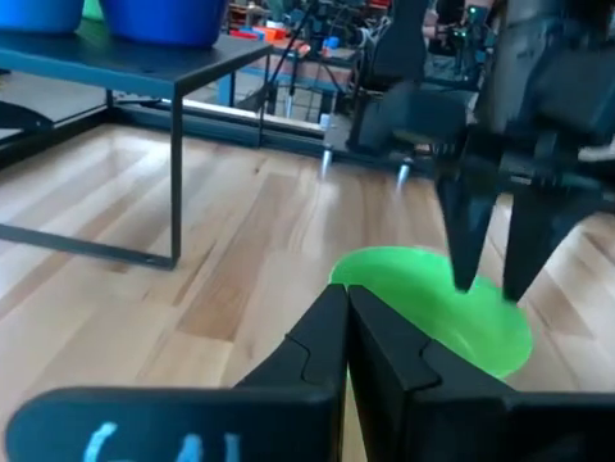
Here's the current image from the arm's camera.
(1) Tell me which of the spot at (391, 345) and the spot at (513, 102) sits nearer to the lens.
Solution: The spot at (391, 345).
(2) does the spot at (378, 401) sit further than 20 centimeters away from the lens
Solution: No.
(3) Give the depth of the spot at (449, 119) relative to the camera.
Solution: 22 centimeters.
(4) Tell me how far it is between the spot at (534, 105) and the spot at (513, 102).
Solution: 1 centimeter.
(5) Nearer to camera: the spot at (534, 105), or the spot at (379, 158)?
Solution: The spot at (534, 105).
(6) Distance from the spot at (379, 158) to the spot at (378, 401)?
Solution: 53 centimeters.
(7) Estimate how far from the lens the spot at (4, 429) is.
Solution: 19 centimeters.
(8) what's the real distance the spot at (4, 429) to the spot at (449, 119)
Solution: 26 centimeters.
